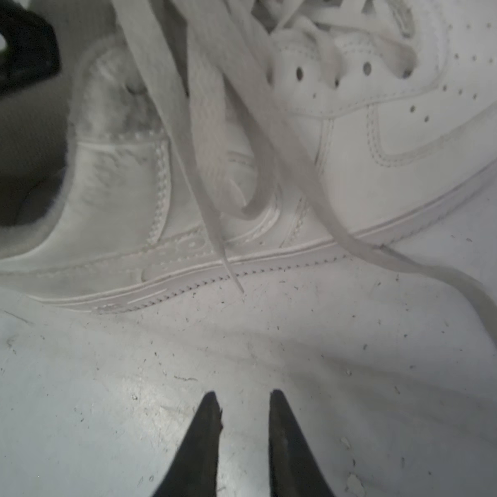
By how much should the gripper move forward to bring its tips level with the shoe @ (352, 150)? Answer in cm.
4.3cm
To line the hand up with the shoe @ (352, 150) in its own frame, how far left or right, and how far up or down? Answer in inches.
Right by 1.5in, up by 2.8in
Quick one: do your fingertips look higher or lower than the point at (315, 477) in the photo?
Higher
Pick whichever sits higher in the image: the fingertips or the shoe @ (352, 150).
The shoe @ (352, 150)
